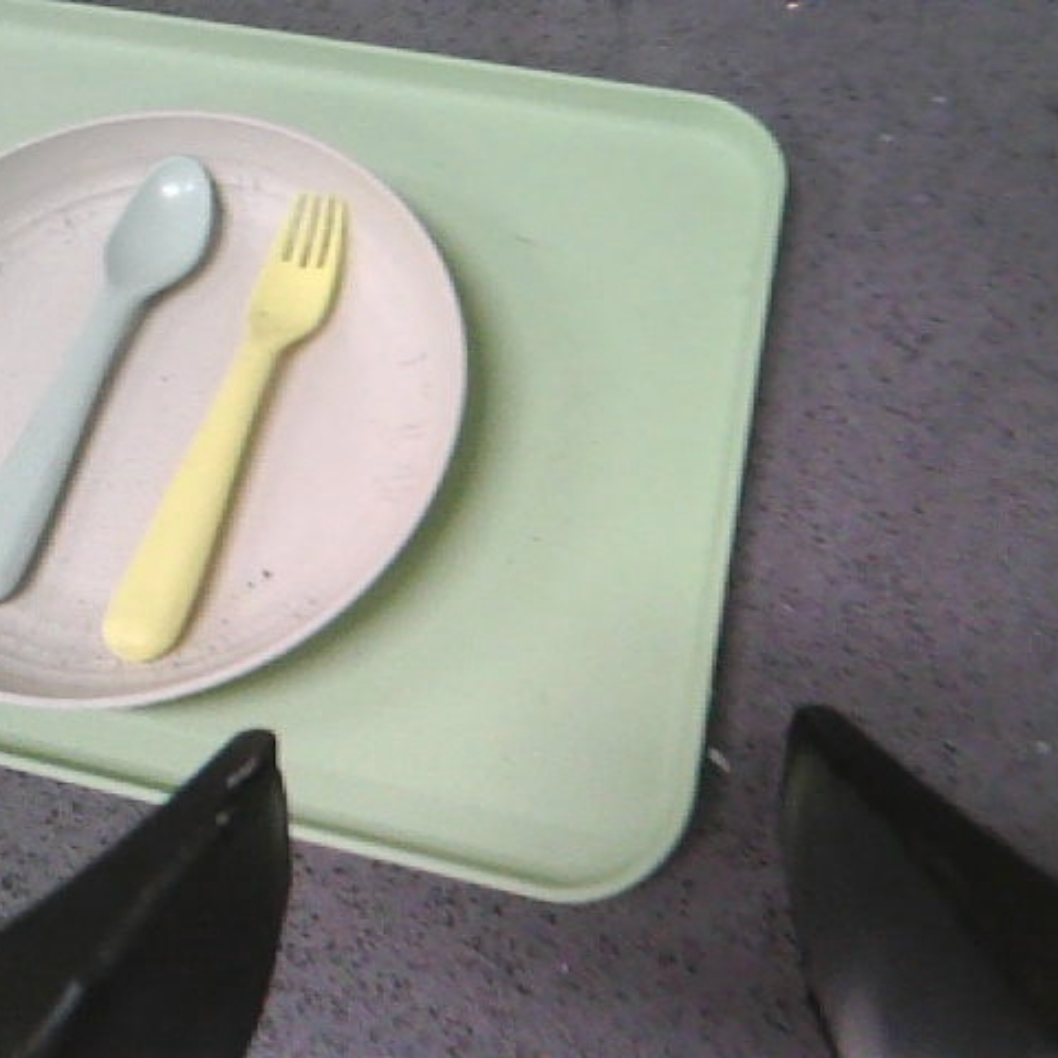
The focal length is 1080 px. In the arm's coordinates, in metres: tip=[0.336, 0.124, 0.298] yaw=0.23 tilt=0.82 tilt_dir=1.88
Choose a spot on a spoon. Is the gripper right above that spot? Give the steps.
Spoon: pixel (73, 378)
Where the gripper would land: (615, 942)
Offset right in the image ≈ -0.159 m
Offset up in the image ≈ 0.164 m
Image right, in the arm's axes = (cos(yaw), sin(yaw)) = (cos(0.23), sin(0.23)) = (0.974, 0.228)
Image up, in the arm's axes = (-sin(yaw), cos(yaw)) = (-0.228, 0.974)
Move = offset right × image right + offset up × image up = -0.159 × (0.974, 0.228) + 0.164 × (-0.228, 0.974) = (-0.192, 0.123) m
Goal = tip + move = (0.336, 0.124) + (-0.192, 0.123) = (0.144, 0.247) m
Distance to move = √((-0.192)² + 0.123²) = 0.228 m
Lined up (within 0.02 m)? 0.228 ≥ 0.02, so no
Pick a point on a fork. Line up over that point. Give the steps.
Fork: pixel (225, 463)
Where the gripper would land: (615, 942)
Offset right in the image ≈ -0.110 m
Offset up in the image ≈ 0.135 m
Image right, in the arm's axes = (cos(yaw), sin(yaw)) = (cos(0.23), sin(0.23)) = (0.974, 0.228)
Image up, in the arm's axes = (-sin(yaw), cos(yaw)) = (-0.228, 0.974)
Move = offset right × image right + offset up × image up = -0.110 × (0.974, 0.228) + 0.135 × (-0.228, 0.974) = (-0.138, 0.106) m
Goal = tip + move = (0.336, 0.124) + (-0.138, 0.106) = (0.198, 0.230) m
Distance to move = √((-0.138)² + 0.106²) = 0.174 m
Already lined up (within 0.02 m)? 0.174 ≥ 0.02, so no
